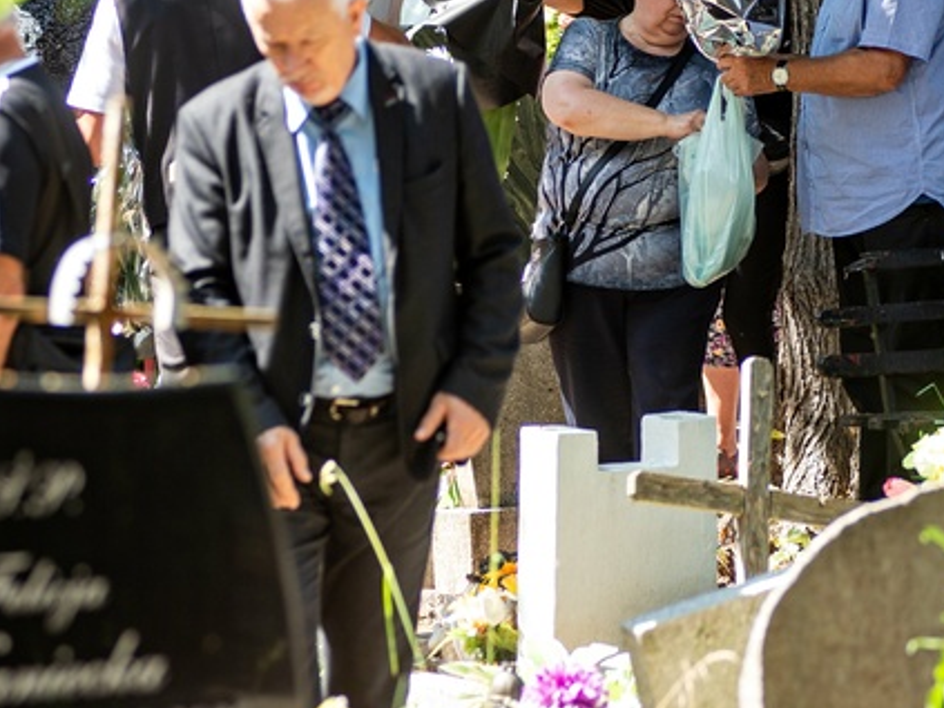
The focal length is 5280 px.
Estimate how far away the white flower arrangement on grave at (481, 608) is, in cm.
1393.7
